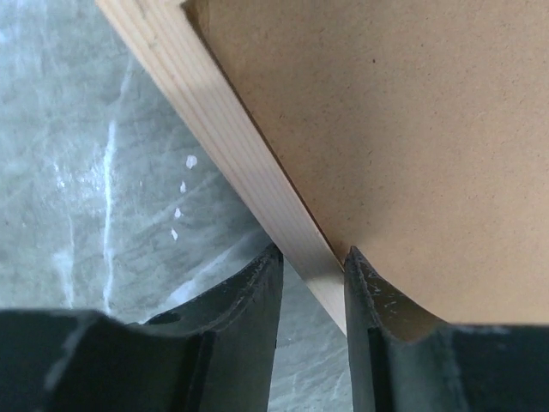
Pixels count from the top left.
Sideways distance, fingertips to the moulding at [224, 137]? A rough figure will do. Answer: left by 1 inch
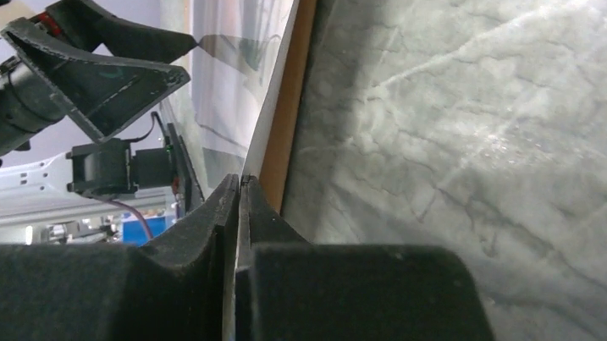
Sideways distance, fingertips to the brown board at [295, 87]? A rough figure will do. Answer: right by 1 inch
